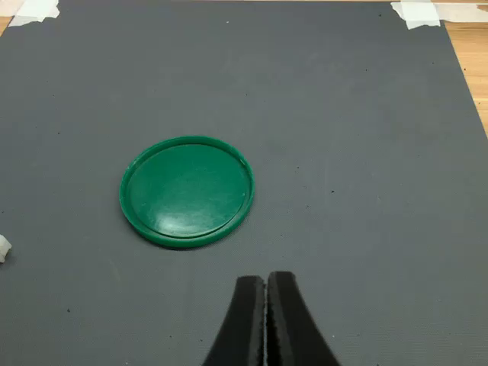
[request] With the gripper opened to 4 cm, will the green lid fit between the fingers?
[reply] Nope.
